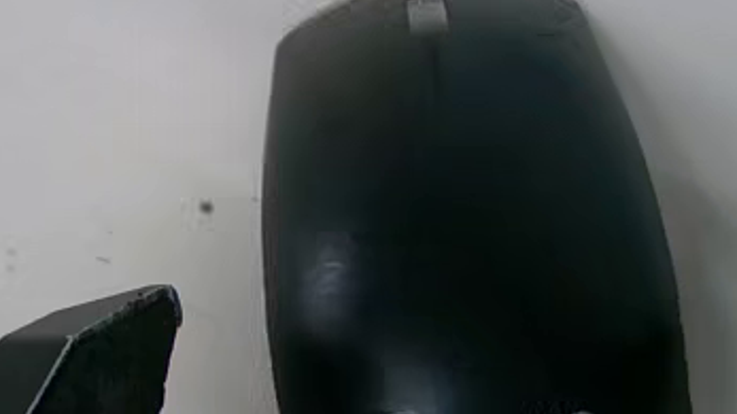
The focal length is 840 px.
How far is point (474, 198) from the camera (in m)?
0.11
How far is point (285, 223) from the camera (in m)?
0.11
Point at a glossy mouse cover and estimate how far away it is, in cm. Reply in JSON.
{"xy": [481, 366], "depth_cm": 9.9}
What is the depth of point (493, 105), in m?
0.12
